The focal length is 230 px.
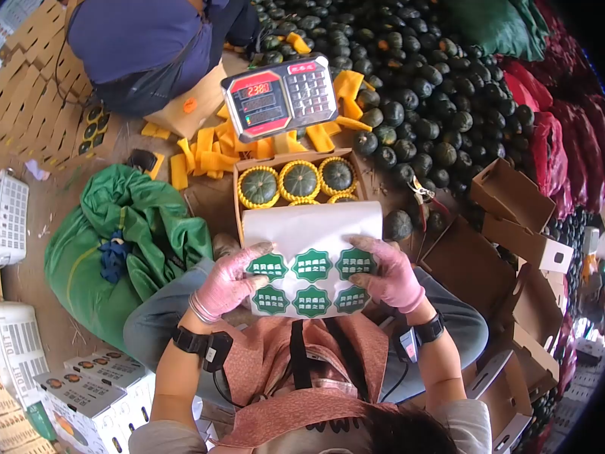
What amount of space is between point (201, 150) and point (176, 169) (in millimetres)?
124

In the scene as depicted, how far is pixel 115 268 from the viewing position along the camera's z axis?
503 mm

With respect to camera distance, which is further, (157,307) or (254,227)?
(157,307)

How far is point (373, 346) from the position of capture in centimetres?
45.9

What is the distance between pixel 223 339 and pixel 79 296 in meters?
0.53

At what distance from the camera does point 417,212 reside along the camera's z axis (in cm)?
74.4

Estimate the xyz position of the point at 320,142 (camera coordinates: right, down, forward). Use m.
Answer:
(0.071, -0.302, 0.791)

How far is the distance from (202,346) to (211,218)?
21.48 inches

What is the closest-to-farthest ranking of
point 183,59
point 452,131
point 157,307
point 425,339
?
point 425,339
point 157,307
point 183,59
point 452,131

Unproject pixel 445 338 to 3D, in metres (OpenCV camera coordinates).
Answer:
(0.237, 0.175, 0.288)

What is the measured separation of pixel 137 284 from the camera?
1.551 ft

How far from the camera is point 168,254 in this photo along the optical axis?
612 millimetres

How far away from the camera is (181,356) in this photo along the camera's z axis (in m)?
0.27

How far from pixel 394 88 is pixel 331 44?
34.2 cm

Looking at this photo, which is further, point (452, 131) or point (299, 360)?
point (452, 131)

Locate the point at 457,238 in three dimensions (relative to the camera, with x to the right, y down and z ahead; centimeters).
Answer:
(61.4, 4.2, 76.4)

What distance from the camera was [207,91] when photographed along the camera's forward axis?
0.69 metres

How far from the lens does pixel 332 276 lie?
0.34m

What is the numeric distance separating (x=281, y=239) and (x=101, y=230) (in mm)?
637

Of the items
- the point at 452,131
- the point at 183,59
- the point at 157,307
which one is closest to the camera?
the point at 157,307

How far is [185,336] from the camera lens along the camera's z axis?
0.924 feet

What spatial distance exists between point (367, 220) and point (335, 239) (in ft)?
0.18

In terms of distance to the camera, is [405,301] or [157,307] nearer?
[405,301]
